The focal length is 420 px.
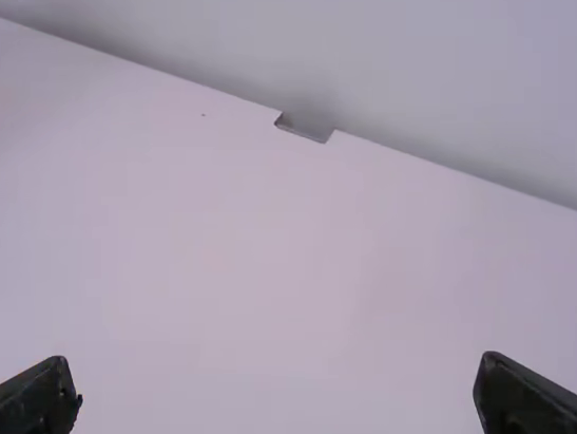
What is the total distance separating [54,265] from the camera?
332 mm

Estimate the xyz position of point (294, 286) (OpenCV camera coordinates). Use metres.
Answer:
(0.005, 0.057, 0.339)

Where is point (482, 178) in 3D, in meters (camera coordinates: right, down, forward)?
(0.219, -0.043, 0.475)

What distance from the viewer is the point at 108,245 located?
1.145 ft

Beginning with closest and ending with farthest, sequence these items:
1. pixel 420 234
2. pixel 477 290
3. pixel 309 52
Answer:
1. pixel 477 290
2. pixel 420 234
3. pixel 309 52

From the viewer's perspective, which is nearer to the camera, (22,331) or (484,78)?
(22,331)

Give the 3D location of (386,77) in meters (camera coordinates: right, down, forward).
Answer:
(0.104, -0.147, 0.445)

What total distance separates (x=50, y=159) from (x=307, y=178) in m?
0.262

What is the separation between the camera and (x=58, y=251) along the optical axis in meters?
0.341

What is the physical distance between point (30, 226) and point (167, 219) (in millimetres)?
120

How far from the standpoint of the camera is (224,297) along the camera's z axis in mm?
327

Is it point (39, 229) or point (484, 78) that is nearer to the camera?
point (39, 229)

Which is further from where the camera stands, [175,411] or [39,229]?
[39,229]

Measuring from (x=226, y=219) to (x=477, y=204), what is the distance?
25.1cm

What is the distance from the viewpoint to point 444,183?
1.438 feet

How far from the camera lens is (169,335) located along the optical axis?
0.302m

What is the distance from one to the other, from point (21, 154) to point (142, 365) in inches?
10.72

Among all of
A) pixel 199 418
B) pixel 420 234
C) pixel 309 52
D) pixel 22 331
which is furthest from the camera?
pixel 309 52

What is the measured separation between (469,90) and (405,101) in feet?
0.210

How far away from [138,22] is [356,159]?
1.093ft

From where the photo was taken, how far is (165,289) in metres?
0.326

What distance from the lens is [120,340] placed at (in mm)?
296

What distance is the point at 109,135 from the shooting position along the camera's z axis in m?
0.442
